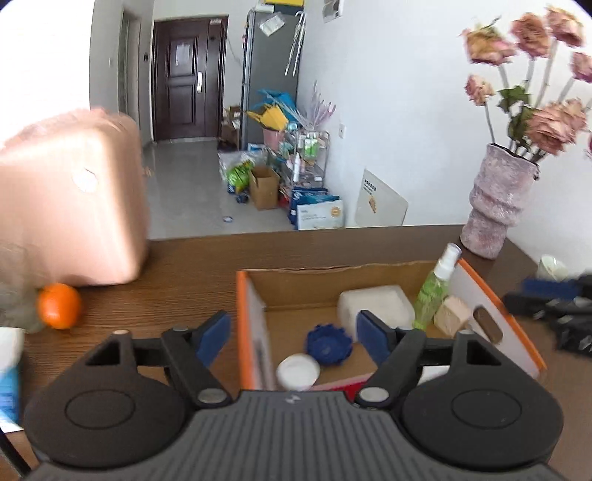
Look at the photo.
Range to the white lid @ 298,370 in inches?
10.5
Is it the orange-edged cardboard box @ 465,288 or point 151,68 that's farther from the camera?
point 151,68
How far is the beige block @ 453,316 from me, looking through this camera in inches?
12.6
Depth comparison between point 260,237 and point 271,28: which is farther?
point 271,28
